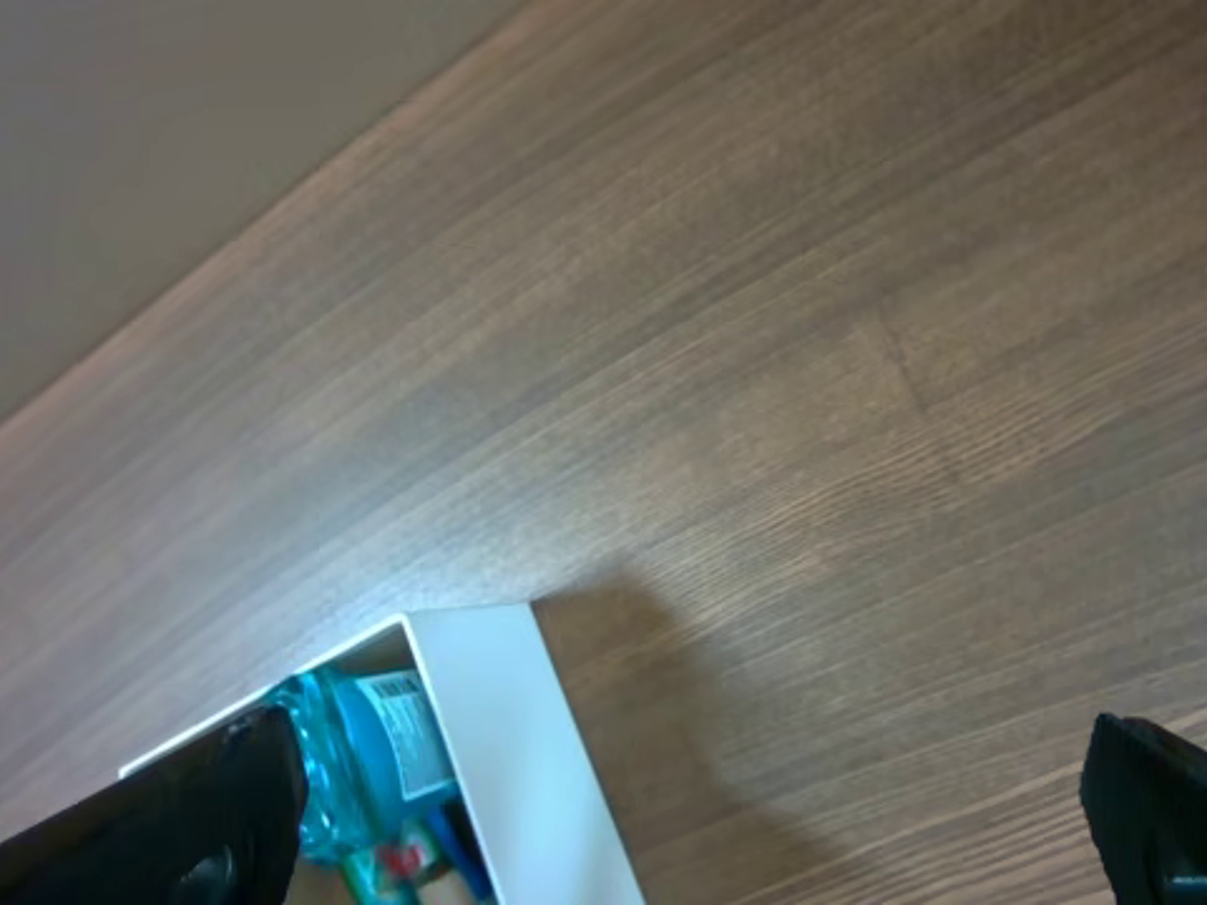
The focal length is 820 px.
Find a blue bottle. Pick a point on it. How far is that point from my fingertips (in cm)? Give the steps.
Where the fingertips would meet: at (712, 749), depth: about 9.5 cm
Blue bottle: at (378, 767), depth: about 34.0 cm
Ahead = object depth - fingertip depth = 34.0 - 9.5 = 24.5 cm
Right of the fingertips: about -14.0 cm
Down from the fingertips: about 9.8 cm
Total distance = sqrt(ahead^2 + right^2 + down^2) = sqrt(24.5^2 + (-14.0)^2 + 9.8^2) = 29.9 cm
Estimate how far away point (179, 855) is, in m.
0.072
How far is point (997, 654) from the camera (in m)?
0.361
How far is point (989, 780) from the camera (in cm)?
35.6
